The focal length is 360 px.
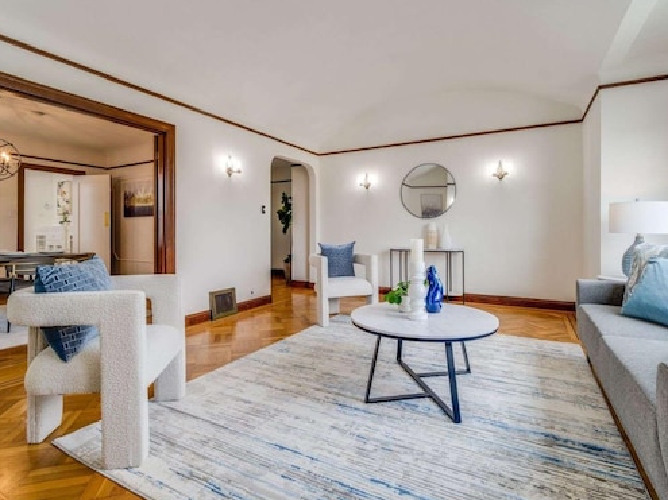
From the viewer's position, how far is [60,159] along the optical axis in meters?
5.94

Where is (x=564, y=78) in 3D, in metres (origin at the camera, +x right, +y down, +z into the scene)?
(2.44, -1.82, 3.77)

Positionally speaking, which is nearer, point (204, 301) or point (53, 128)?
point (204, 301)

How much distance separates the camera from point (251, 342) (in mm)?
3270

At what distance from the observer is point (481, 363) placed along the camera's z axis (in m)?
2.69

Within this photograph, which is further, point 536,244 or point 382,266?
point 382,266

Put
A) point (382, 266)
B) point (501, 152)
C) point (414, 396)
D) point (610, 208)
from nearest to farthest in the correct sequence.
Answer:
point (414, 396) → point (610, 208) → point (501, 152) → point (382, 266)

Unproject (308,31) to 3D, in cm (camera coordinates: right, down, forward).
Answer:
(-23, -192, 311)

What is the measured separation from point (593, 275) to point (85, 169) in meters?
7.78

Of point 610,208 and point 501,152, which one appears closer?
point 610,208

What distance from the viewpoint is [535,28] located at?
120 inches

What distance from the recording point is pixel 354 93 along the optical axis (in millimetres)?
4658

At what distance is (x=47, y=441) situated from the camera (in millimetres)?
1761

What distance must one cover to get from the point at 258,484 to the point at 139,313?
83cm

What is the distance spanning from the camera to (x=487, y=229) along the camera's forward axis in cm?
489

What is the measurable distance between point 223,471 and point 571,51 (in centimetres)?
418

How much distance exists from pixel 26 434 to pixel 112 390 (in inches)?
30.3

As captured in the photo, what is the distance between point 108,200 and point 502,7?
5957 mm

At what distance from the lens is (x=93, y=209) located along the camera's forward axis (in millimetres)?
5869

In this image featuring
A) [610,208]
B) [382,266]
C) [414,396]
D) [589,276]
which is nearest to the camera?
[414,396]

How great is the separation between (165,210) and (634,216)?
13.9 feet

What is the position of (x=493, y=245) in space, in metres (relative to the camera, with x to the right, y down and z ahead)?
(2.15, -0.06, 4.87)

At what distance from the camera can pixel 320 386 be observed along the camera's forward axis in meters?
2.33
